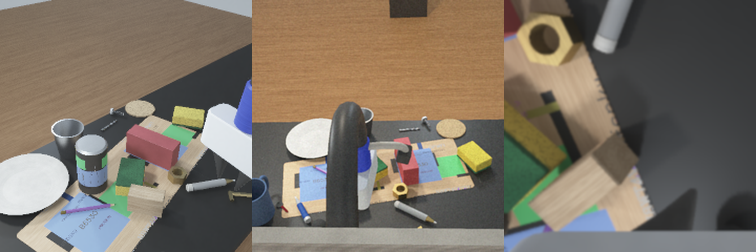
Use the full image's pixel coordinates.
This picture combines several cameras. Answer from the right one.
Guess how far the surface at (517, 160) is from the lens. Report lengths in mm. -> 331
Guess how far the nut at (538, 43) is from the lens. Report lengths in mm. -> 319
Guess how far the block at (585, 183) is from the lens. Report lengths in mm. -> 302
